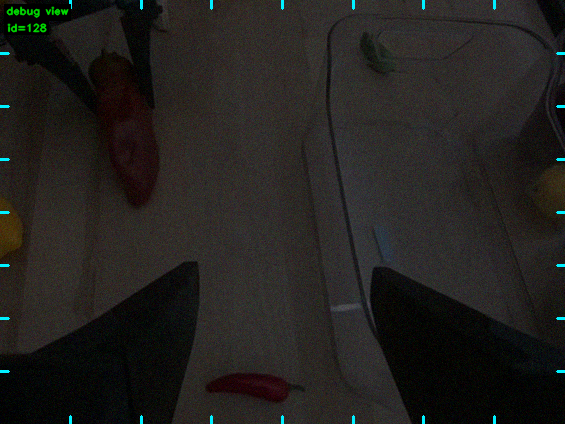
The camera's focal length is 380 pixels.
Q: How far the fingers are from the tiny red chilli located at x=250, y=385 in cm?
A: 16.8
